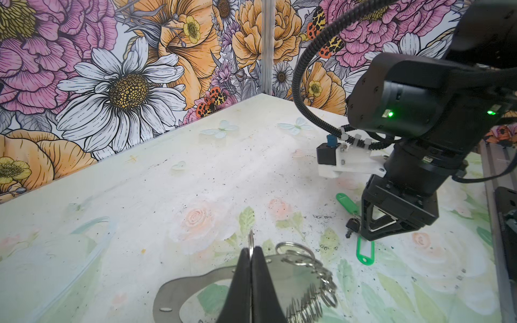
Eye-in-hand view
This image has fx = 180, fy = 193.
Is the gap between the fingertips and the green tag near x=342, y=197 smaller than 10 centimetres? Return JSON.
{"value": false}
